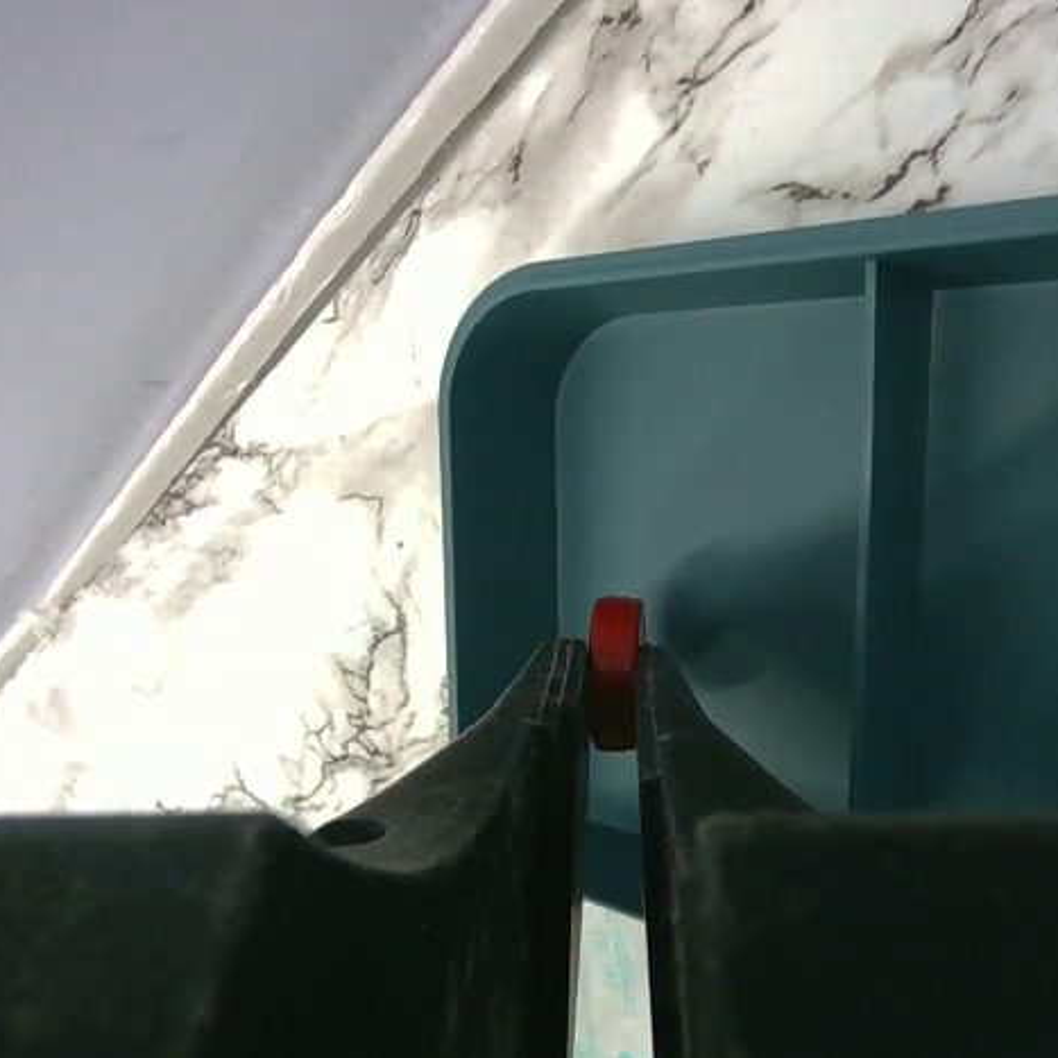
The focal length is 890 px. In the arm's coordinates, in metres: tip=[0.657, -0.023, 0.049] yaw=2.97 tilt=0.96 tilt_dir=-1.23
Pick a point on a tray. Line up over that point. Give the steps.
Tray: pixel (934, 474)
Going straight down, the gripper lands at: (611, 666)
Error right in the image ≈ 0.047 m
Error up in the image ≈ 0.032 m
Image right, in the arm's axes = (cos(yaw), sin(yaw)) = (cos(2.97), sin(2.97)) = (-0.985, 0.171)
Image up, in the arm's axes = (-sin(yaw), cos(yaw)) = (-0.171, -0.985)
Move = error right × image right + error up × image up = 0.047 × (-0.985, 0.171) + 0.032 × (-0.171, -0.985) = (-0.052, -0.023) m
Goal = tip + move = (0.657, -0.023) + (-0.052, -0.023) = (0.605, -0.046) m
Distance to move = √((-0.052)² + (-0.023)²) = 0.057 m
Lined up before moving (within 0.02 m)? 0.057 ≥ 0.02, so no
